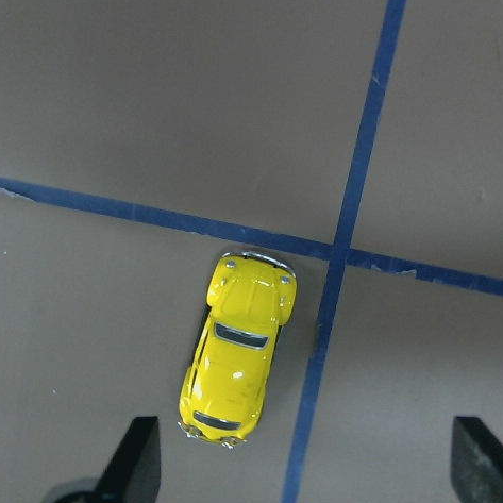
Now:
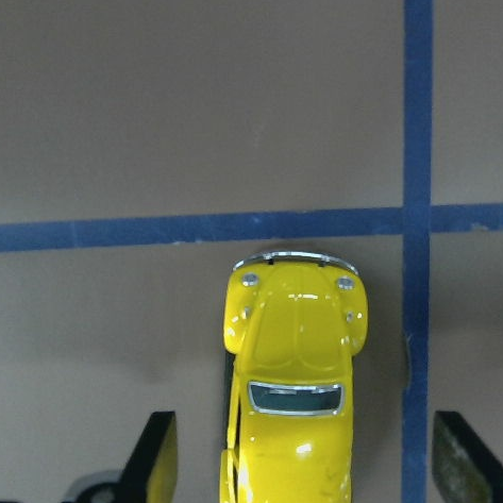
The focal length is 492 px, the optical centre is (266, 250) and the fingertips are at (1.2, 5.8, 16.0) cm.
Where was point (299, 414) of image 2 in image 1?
[239, 344]
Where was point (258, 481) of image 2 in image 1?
[207, 377]
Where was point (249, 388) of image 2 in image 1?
[215, 325]
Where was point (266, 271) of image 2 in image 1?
[241, 262]
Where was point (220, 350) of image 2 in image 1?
[203, 301]
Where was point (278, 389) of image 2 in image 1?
[231, 329]
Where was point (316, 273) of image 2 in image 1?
[270, 270]
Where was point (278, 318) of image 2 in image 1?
[240, 290]
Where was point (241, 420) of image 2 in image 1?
[206, 342]
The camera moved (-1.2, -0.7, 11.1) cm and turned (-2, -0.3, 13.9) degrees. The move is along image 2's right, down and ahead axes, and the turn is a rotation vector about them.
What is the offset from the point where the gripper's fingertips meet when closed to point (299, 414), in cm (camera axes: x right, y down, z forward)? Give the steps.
Same point in image 1: (239, 344)
Lens distortion: small
Corrected for the turn = (239, 344) rotated by (2, 0.3, -13.9) degrees = (263, 330)
Disparity in y = 330 - 414 = -84 px
Pixels from centre = 330 - 250 = 80 px
Depth = (focal length · move down - pixels from centre · move ahead) / disparity = (492 · (-0.7) - 80 · 11.1) / (-84) = (-344.4 - 888) / (-84) = -1232.4 / (-84) = 14.7 cm
Right of the camera = (x - centre x) · depth / focal length = (299 - 266) · 14.7 / 492 = 1.0 cm
Down from the camera = (y - centre y) · depth / focal length = (414 - 250) · 14.7 / 492 = 4.9 cm
Offset = (right, down, depth) - fingertips = (1.0, 4.9, 14.7) - (1.2, 5.8, 16.0) = (-0.2, -0.9, -1.3) cm
Would closing now pinch that exact spot? maybe
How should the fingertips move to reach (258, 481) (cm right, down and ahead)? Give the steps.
Same point in image 1: (207, 377)
Lens distortion: small
Corrected for the turn = (207, 377) rotated by (2, 0.3, -13.9) degrees = (240, 369)
Disparity in y = 369 - 481 = -112 px
Pixels from centre = 369 - 250 = 119 px
Depth = (focal length · move down - pixels from centre · move ahead) / disparity = (492 · (-0.7) - 119 · 11.1) / (-112) = (-344.4 - 1320.9) / (-112) = -1665.3 / (-112) = 14.9 cm
Right of the camera = (x - centre x) · depth / focal length = (258 - 266) · 14.9 / 492 = -0.2 cm
Down from the camera = (y - centre y) · depth / focal length = (481 - 250) · 14.9 / 492 = 7.0 cm
Offset = (right, down, depth) - fingertips = (-0.2, 7.0, 14.9) - (1.2, 5.8, 16.0) = (-1.4, 1.2, -1.1) cm
Would closing now pinch that exact spot? yes
